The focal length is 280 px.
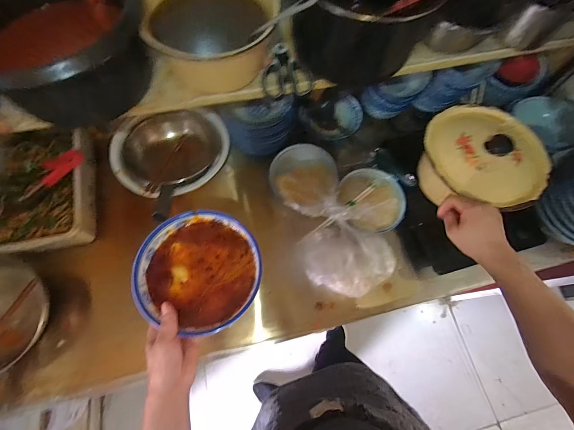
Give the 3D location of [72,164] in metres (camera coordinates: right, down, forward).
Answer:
(-0.466, -0.109, 0.608)

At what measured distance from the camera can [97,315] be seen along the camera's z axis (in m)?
0.74

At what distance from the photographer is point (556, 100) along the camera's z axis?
29.48 inches

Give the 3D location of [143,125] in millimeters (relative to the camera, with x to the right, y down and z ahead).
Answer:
(-334, -207, 650)

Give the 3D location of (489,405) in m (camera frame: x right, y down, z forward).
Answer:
(0.930, 0.873, 1.285)

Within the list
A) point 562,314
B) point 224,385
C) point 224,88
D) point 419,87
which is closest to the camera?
point 562,314

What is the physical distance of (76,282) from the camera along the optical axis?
27.34 inches

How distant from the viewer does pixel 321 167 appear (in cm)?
66.0

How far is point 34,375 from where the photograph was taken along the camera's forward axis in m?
0.62

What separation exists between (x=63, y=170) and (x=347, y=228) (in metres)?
0.62

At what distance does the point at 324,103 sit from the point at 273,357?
108.6 cm

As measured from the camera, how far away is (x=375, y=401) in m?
0.49

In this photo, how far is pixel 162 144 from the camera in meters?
0.68

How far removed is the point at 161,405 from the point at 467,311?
1479 millimetres

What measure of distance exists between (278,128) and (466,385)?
149.7cm

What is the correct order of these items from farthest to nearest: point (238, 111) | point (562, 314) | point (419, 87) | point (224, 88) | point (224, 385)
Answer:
point (224, 385) → point (419, 87) → point (238, 111) → point (224, 88) → point (562, 314)

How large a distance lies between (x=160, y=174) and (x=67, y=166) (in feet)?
0.60

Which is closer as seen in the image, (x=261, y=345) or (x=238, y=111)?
(x=238, y=111)

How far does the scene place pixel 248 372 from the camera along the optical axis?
4.067 ft

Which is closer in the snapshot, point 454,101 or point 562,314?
point 562,314

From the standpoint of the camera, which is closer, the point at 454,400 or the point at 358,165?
the point at 358,165

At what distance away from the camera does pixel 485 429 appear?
49.66 inches

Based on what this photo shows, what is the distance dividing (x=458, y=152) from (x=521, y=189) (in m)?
0.13
